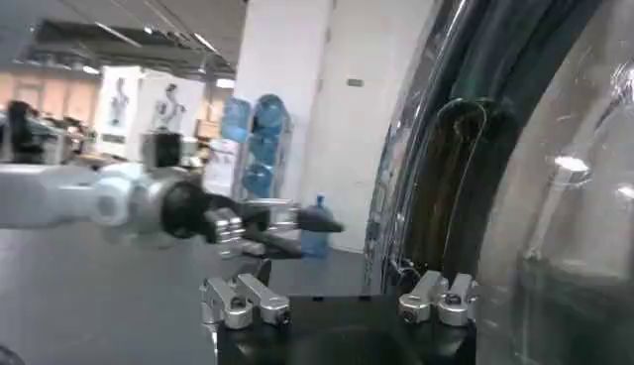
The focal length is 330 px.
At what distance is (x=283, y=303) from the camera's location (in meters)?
0.132

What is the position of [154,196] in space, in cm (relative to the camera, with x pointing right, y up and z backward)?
(-17.1, -0.8, -33.4)

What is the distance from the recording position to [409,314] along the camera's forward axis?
13.5cm

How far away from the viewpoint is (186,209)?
1.097 ft

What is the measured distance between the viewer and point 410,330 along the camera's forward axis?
0.130 metres

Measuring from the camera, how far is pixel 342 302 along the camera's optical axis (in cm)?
14.8

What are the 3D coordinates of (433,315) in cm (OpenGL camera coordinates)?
(4.7, -5.3, -13.7)

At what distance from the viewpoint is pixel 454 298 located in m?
0.139

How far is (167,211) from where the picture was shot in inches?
13.18

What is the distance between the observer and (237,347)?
0.375 feet

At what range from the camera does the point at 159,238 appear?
13.97 inches

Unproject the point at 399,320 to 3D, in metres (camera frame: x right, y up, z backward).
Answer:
(0.033, -0.055, -0.136)
